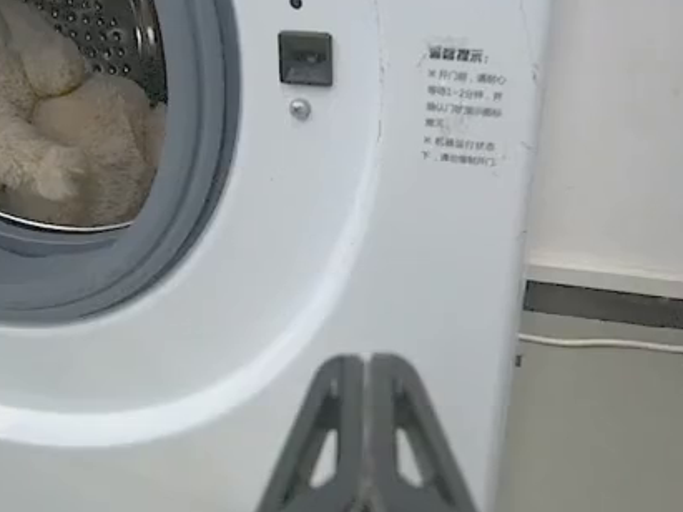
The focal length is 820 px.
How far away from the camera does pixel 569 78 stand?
835mm

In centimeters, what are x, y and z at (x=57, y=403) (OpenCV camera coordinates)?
(-17.6, 9.1, 49.8)

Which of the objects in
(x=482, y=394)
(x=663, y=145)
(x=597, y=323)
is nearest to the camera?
(x=482, y=394)

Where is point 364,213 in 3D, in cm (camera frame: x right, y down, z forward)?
(1.0, -1.8, 35.3)

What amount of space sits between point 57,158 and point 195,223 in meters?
0.199

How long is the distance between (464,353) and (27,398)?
0.288m

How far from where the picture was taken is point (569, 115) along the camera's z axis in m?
0.855

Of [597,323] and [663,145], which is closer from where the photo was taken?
[663,145]

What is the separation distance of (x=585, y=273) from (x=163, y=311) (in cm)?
62.5

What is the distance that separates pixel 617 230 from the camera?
0.905 m

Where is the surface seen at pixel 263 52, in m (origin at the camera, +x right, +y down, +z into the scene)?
(-0.033, -0.085, 0.349)

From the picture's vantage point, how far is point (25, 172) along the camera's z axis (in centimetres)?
55.5

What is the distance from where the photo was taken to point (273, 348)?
42.4cm

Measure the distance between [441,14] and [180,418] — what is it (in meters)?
0.270

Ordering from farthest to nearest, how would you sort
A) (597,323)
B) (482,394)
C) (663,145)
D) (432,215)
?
(597,323) → (663,145) → (482,394) → (432,215)

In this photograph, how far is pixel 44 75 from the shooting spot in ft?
1.946

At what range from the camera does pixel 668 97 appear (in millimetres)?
819

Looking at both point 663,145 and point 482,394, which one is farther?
point 663,145

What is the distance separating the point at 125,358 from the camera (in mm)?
465

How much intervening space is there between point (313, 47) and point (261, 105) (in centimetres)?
3.7

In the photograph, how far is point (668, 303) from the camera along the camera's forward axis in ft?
3.026

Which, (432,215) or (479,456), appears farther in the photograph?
(479,456)

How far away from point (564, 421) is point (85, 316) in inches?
21.34
